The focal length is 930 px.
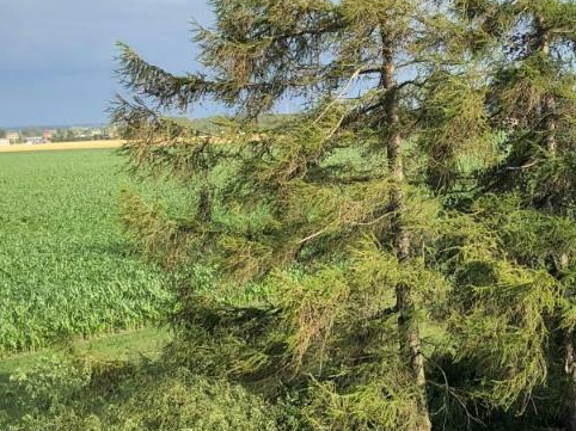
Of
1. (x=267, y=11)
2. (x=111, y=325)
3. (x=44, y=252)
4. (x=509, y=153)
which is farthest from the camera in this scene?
(x=44, y=252)

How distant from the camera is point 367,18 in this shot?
12.6m

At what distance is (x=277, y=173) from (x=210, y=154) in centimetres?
93

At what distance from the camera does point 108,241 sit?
51.8 meters

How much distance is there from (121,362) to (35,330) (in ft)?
59.0

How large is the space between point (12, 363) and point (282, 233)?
18.3 metres

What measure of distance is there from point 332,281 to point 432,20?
3855mm

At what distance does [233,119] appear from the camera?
42.1 ft

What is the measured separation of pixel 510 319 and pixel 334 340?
8.69ft

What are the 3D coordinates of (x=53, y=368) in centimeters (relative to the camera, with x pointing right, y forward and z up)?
(-311, 1341, -204)

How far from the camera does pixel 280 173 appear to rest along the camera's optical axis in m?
12.7

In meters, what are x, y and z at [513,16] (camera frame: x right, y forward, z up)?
(3.72, 14.87, 3.32)

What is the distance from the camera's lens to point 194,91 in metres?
12.9

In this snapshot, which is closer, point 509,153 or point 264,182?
point 264,182

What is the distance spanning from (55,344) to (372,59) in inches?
235

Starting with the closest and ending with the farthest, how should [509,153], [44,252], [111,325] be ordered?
1. [509,153]
2. [111,325]
3. [44,252]

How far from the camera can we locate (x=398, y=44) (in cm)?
1321

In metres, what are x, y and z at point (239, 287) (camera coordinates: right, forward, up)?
(-0.62, 12.90, -0.96)

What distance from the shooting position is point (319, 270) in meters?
12.8

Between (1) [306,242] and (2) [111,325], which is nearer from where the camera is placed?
(1) [306,242]

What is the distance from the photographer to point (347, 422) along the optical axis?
1317 centimetres

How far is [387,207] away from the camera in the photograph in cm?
1362

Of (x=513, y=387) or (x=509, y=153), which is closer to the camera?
(x=513, y=387)
